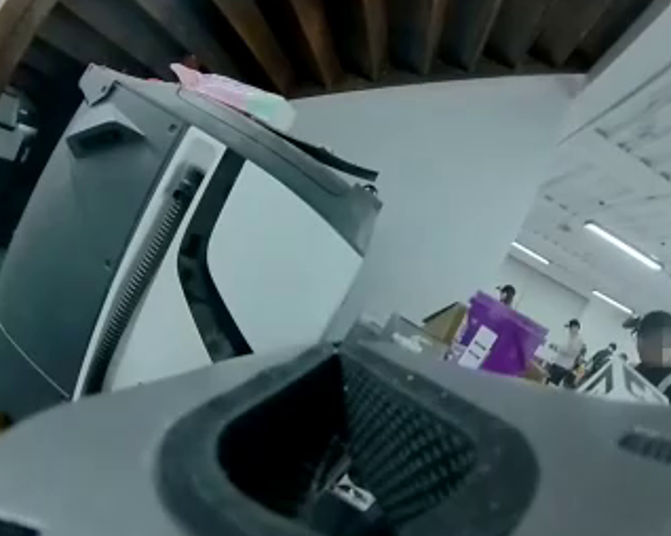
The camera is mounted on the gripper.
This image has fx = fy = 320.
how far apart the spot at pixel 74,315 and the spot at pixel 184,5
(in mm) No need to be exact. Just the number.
1252

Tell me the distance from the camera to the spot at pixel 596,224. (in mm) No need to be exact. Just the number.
3245

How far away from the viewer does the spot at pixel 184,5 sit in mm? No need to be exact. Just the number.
940

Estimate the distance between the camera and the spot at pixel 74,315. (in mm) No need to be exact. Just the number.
482

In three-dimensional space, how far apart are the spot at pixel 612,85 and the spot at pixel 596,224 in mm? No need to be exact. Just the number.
2627

